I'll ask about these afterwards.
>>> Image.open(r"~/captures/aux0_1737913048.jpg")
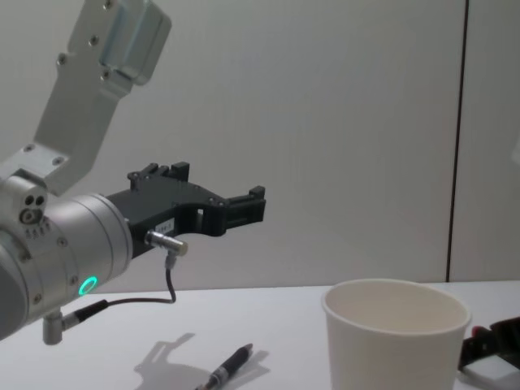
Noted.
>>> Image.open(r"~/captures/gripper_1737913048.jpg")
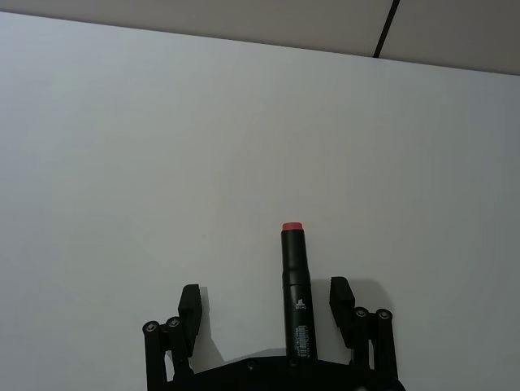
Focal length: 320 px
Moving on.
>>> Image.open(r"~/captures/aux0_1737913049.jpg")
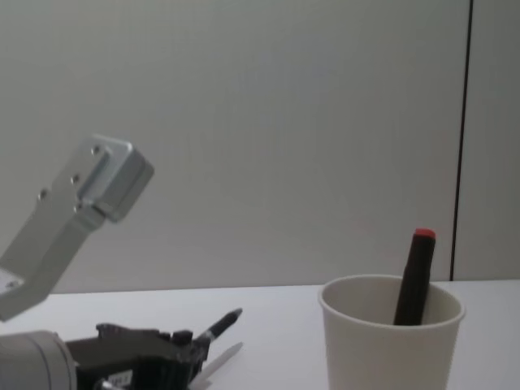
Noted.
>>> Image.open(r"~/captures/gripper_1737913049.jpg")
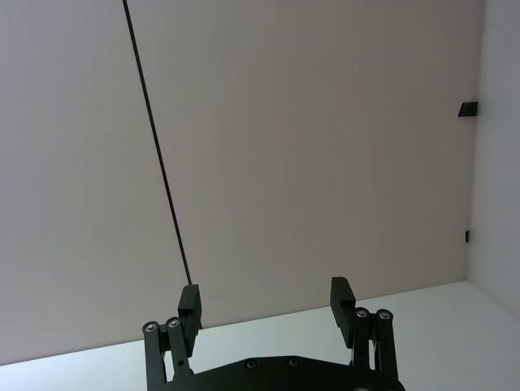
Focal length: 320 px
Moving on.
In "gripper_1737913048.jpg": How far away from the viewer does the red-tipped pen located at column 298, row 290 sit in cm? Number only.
17.8
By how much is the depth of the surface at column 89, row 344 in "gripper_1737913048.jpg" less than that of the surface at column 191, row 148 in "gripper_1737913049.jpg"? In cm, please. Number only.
22.2
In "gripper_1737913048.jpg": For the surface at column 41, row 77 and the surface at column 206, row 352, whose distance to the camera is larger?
surface at column 41, row 77
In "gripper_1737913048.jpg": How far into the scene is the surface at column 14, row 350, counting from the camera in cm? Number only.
18.2
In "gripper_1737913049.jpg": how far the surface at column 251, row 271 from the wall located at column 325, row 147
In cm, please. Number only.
20.3
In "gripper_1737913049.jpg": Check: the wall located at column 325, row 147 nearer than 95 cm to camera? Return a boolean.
true
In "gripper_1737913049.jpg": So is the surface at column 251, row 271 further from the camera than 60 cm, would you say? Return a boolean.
false
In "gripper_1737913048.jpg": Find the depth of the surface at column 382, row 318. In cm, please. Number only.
14.1
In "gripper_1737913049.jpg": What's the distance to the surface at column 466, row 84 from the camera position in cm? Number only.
41.7
